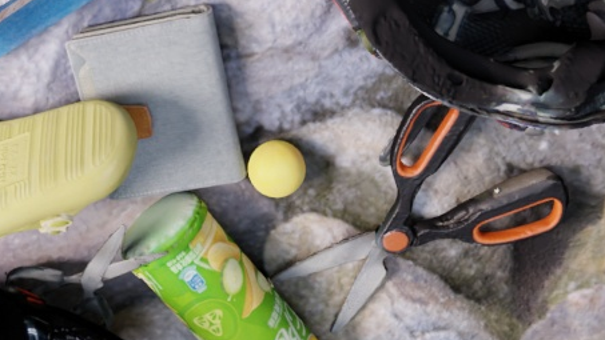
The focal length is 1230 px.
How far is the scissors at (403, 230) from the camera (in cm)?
88.9
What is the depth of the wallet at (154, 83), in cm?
84.8
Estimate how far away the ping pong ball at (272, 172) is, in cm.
86.4
